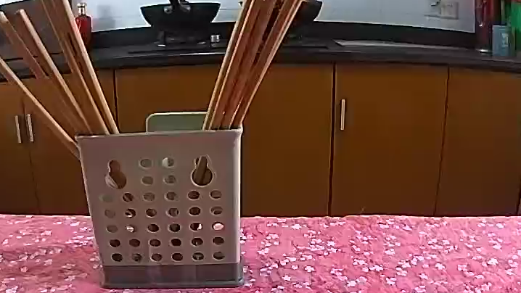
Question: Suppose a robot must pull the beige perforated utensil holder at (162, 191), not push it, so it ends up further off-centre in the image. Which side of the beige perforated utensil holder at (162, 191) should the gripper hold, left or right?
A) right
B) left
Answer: B

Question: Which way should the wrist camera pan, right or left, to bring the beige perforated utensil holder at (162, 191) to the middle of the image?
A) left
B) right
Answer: A

